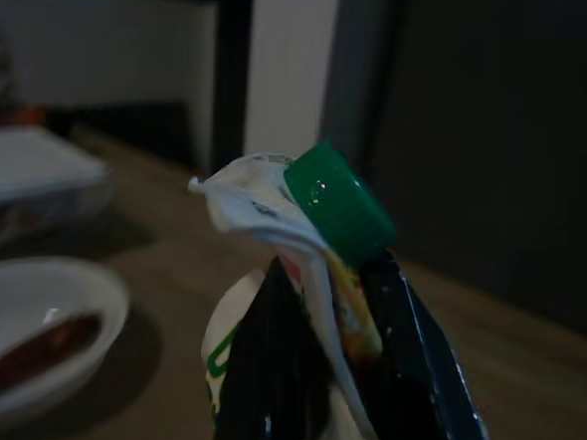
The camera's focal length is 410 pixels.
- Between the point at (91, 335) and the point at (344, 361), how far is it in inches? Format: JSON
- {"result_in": 13.3}
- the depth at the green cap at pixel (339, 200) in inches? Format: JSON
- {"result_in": 3.0}
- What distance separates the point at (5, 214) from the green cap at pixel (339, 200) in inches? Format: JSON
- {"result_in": 17.7}
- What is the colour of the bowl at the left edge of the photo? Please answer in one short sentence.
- The bowl is white.
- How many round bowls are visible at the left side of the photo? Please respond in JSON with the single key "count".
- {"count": 1}
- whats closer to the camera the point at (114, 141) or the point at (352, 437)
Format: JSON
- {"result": "point at (352, 437)"}
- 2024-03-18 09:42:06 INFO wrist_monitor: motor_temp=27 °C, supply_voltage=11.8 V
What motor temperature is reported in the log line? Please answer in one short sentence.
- The reported motor temperature is 27 °C.
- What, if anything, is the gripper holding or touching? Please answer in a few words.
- A crumpled pouch with a green cap
